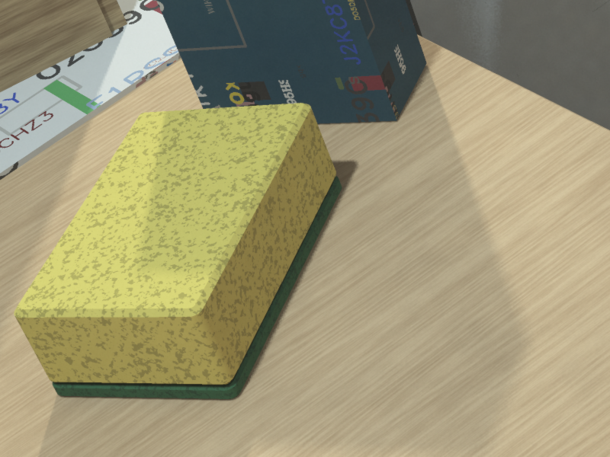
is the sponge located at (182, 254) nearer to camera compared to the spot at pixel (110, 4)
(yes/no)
Yes.
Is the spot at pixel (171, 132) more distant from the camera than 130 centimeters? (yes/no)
No.
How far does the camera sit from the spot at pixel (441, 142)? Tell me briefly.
About 71.9 centimeters from the camera.
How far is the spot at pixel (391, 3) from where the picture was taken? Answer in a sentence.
The depth is 73.5 centimeters.
